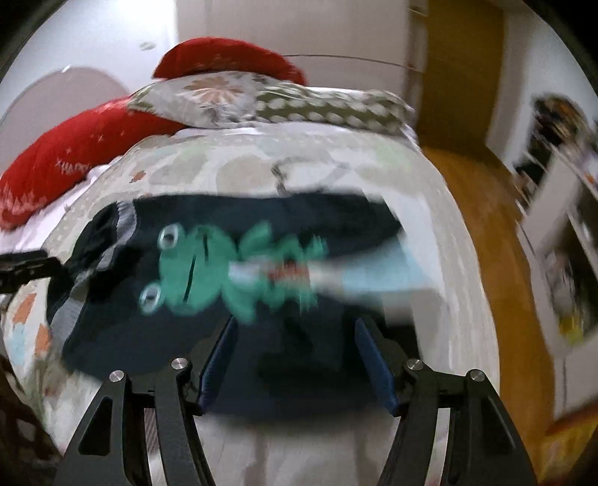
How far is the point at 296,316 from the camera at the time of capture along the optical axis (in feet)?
0.572

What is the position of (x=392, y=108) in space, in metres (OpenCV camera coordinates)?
(0.237, -0.363, 0.437)

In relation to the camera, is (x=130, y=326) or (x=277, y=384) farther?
(x=130, y=326)

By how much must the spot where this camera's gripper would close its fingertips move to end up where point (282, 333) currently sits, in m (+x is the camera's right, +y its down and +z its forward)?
(-0.011, 0.023, 0.045)

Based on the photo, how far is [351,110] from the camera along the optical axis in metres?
0.475

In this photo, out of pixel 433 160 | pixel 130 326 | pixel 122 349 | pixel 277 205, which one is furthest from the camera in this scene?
pixel 433 160

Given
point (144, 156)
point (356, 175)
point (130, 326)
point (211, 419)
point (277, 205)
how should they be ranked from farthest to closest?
point (144, 156), point (356, 175), point (277, 205), point (130, 326), point (211, 419)

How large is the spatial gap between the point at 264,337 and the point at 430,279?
176mm

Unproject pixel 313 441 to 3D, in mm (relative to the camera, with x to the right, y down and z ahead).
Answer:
(13, 136, 130)

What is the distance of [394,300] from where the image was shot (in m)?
0.203

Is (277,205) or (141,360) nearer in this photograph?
(141,360)

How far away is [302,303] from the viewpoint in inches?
6.97

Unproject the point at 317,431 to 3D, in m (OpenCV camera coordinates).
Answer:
(0.017, 0.130, 0.135)

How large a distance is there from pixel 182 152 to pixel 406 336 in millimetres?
546

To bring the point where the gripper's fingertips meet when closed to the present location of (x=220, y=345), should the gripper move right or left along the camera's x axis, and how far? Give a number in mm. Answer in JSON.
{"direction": "left", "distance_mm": 32}

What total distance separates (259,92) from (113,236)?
51.2 centimetres

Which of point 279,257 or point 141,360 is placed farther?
point 279,257

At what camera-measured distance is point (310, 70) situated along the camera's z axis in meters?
1.464

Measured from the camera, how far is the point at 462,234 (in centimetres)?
27.5

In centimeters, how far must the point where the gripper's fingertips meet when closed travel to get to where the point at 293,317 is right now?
4.8

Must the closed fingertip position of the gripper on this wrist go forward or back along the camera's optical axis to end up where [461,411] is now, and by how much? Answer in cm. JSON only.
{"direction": "back", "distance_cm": 8.0}

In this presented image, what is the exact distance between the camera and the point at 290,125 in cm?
52.3

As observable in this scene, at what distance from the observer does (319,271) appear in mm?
228

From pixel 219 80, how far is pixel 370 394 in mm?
854

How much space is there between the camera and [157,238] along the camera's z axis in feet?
0.756

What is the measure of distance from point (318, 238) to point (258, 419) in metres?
0.177

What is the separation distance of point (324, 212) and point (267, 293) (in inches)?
4.47
